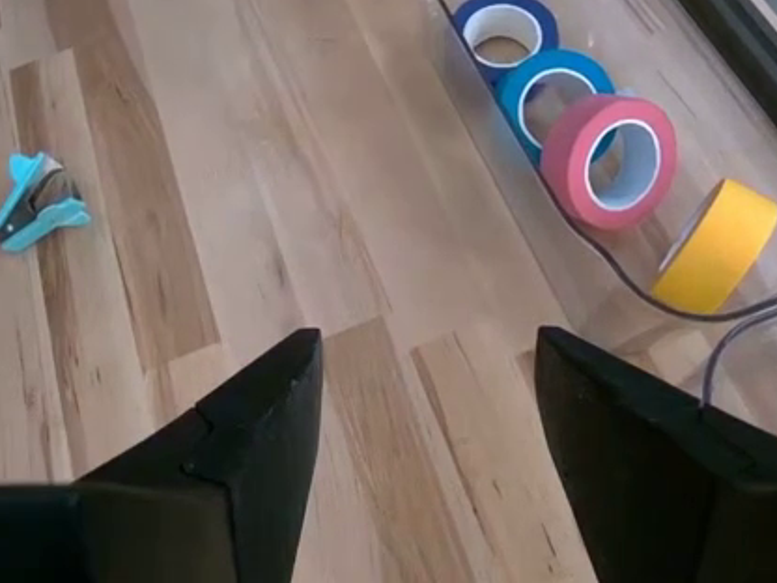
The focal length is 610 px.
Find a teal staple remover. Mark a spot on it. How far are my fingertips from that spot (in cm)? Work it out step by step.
Where the fingertips would meet: pixel (436, 351), depth ≈ 10.9 cm
Teal staple remover: pixel (42, 208), depth ≈ 34.3 cm
Ahead = object depth - fingertip depth = 34.3 - 10.9 = 23.4 cm
Right of the fingertips ≈ -20.0 cm
Down from the fingertips ≈ -4.1 cm
Total distance = sqrt(ahead^2 + right^2 + down^2) = sqrt(23.4^2 + (-20.0)^2 + (-4.1)^2) = 31.1 cm
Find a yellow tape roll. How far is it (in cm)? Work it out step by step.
Position in the image: (718, 247)
Opposite edges: (677, 307), (754, 192)
Size in pixels = sqrt((754 - 677)^2 + (307 - 192)^2) = 138 px
True size ≈ 5.7 cm
Distance from the camera = focal length * true size / size in pixels = 610 * 5.7 / 138 = 25.2 cm
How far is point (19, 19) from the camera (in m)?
0.418
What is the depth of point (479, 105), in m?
0.351
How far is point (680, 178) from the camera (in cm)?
32.2
